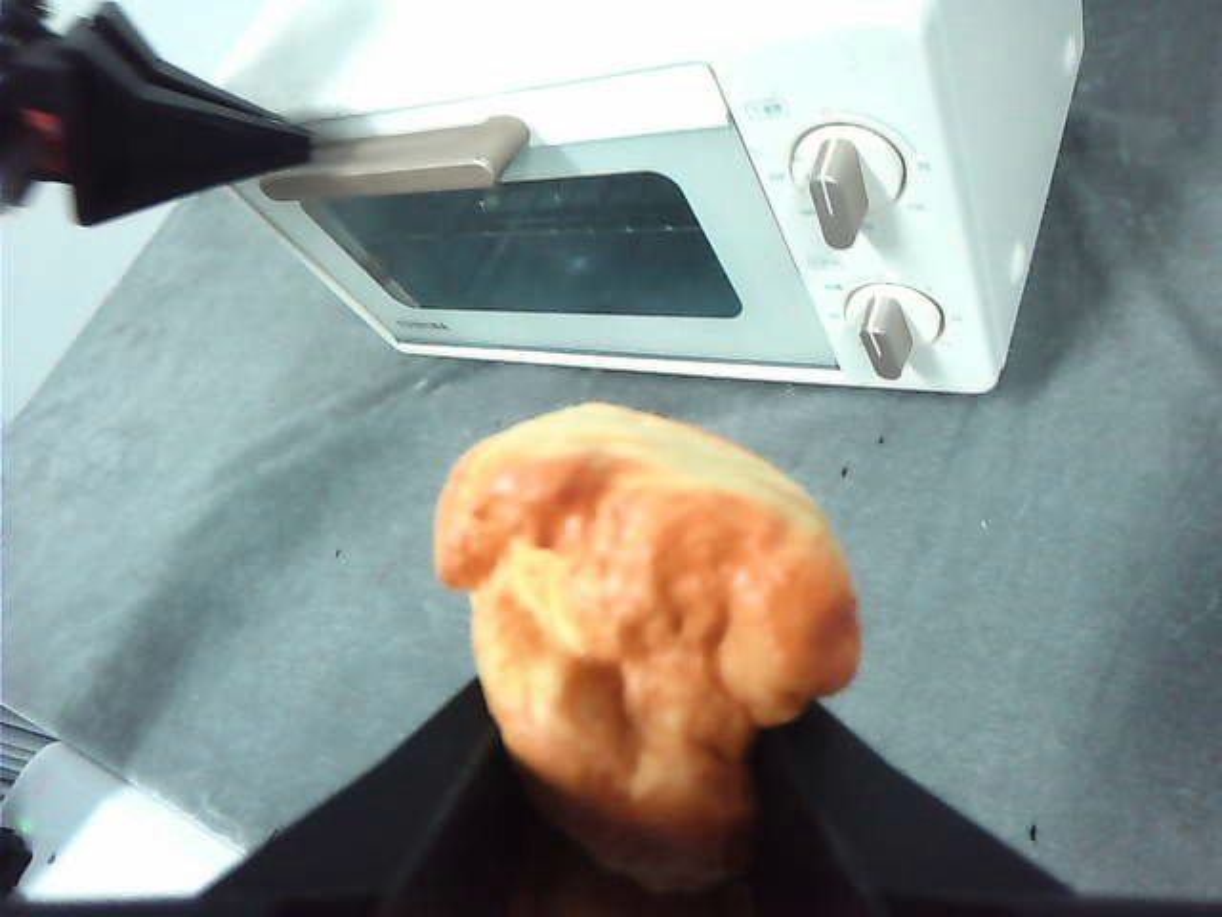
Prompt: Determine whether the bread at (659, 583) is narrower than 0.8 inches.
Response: No.

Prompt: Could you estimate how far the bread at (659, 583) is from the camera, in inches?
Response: 3.3 inches.

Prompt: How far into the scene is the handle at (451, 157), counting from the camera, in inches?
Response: 12.5 inches.

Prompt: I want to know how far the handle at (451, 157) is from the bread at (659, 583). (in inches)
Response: 10.7 inches.

